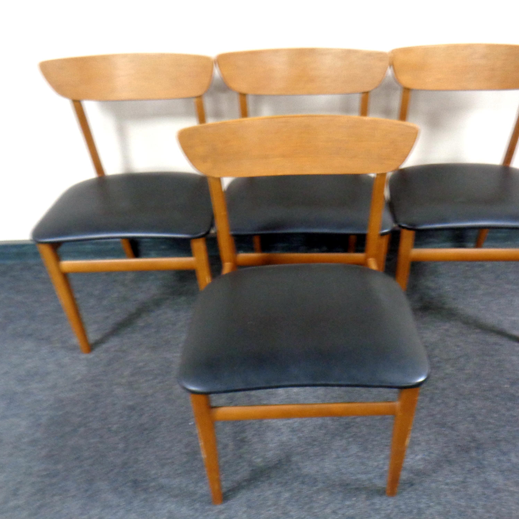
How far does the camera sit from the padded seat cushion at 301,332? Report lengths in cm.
100.7 cm, roughly.
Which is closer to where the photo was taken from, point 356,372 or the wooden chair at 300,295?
Pretty sure it's point 356,372.
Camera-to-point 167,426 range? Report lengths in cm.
About 135.1 cm.
